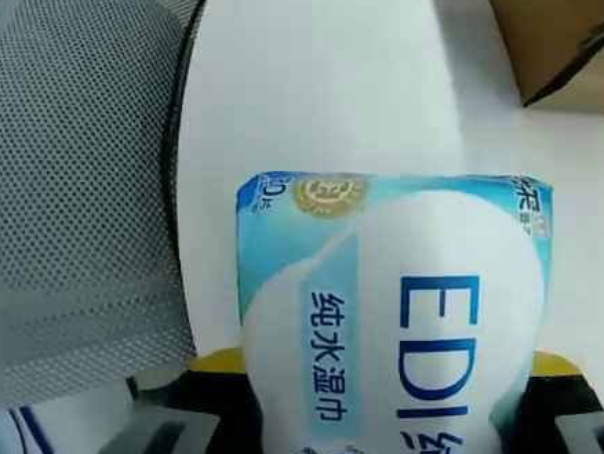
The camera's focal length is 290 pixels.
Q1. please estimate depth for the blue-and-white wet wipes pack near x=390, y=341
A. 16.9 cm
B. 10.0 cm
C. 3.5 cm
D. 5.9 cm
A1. D.

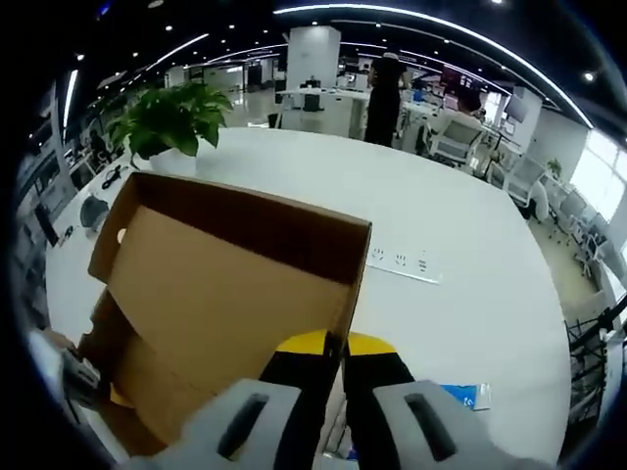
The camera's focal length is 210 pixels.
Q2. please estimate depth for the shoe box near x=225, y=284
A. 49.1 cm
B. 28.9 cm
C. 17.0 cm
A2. C.

